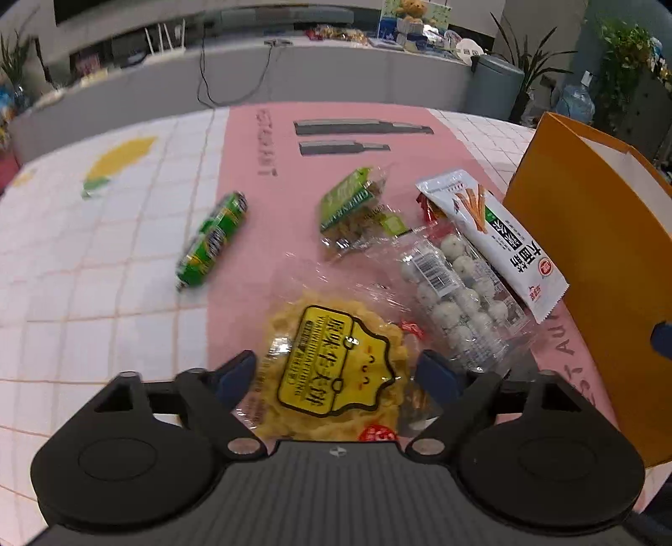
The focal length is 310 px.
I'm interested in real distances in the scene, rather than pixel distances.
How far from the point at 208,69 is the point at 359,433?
1.409 meters

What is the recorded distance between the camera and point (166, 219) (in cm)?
22.9

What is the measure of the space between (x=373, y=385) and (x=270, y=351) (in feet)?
0.167

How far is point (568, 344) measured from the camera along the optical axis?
19.5 cm

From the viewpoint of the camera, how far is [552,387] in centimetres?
7.3

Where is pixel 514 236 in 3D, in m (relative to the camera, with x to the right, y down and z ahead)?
(0.131, -0.034, 0.207)

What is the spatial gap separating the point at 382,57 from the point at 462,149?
45.17 inches

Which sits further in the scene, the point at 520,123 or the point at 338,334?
the point at 520,123

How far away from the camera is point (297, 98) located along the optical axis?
1.235 meters

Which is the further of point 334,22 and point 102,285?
point 334,22

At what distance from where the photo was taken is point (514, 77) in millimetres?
1048

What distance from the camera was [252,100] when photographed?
1.184 metres

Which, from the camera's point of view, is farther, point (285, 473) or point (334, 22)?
point (334, 22)

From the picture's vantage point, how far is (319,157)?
0.296m

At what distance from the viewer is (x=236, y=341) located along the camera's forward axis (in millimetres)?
177

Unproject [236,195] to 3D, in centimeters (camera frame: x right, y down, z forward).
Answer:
(-7.7, -6.4, 22.1)

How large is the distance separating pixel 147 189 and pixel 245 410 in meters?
0.230
